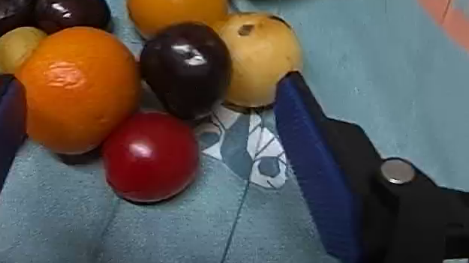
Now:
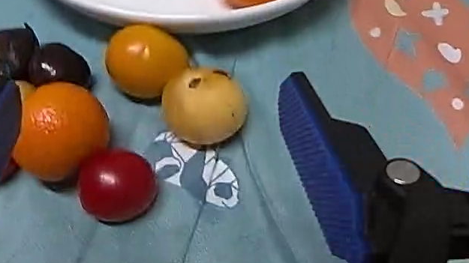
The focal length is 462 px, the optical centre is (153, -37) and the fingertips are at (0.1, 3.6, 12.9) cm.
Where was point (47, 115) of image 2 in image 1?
[61, 71]
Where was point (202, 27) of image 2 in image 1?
out of view
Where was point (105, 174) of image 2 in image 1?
[137, 145]
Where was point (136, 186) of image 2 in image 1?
[174, 161]
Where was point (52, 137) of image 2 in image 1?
[68, 97]
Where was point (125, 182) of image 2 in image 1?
[161, 155]
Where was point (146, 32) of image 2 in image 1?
out of view
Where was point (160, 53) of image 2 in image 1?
out of view
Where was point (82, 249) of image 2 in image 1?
[100, 238]
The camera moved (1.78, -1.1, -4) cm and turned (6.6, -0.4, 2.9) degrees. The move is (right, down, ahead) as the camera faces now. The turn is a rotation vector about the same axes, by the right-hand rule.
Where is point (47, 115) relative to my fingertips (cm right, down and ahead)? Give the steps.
In image 1: (61, 71)
Lens distortion: too large to triangulate
Depth by eye ≈ 17.7 cm
Right of the camera ≈ -4.3 cm
Down from the camera ≈ 6.2 cm
From the fingertips = (right, down, depth) - fingertips = (-4.3, 6.2, 17.7) - (0.1, 3.6, 12.9) = (-4.4, 2.6, 4.8) cm
Between the fingers? no
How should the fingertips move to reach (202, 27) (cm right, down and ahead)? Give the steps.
In image 1: out of view, so can't triangulate
Depth by eye ≈ 24.0 cm
Right of the camera = (x - centre x) * depth / focal length = (202 - 153) * 24.0 / 462 = 2.5 cm
Down from the camera = (y - centre y) * depth / focal length = (27 - (-37)) * 24.0 / 462 = 3.3 cm
From the fingertips = (right, down, depth) - fingertips = (2.5, 3.3, 24.0) - (0.1, 3.6, 12.9) = (2.4, -0.3, 11.1) cm
Between the fingers? no
